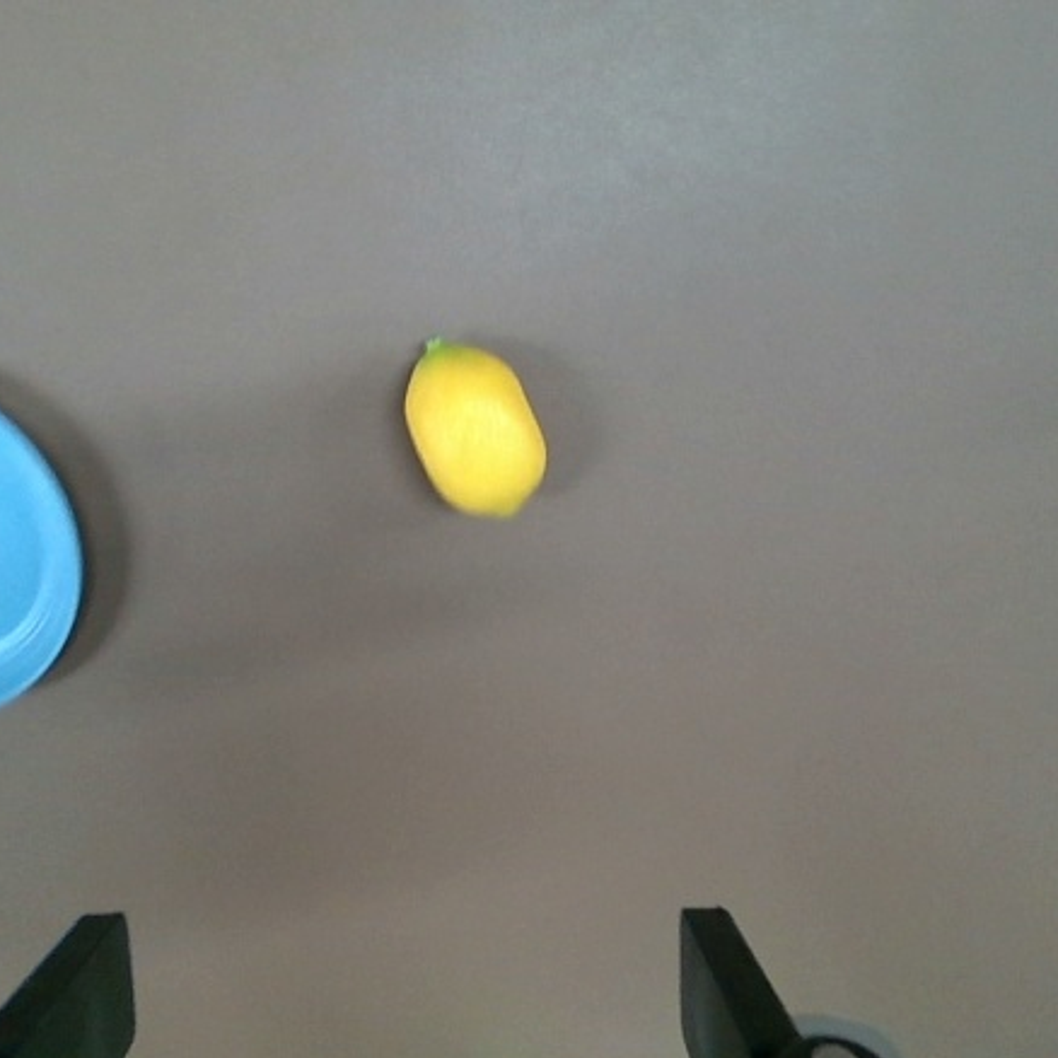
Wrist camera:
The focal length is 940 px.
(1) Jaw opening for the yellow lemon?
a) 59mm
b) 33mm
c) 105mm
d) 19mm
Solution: a
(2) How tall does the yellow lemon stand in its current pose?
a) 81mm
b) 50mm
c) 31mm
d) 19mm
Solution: b
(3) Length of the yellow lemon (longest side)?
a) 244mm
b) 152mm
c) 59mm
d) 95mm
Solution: d
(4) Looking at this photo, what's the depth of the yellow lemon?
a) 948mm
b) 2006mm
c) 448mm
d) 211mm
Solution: c
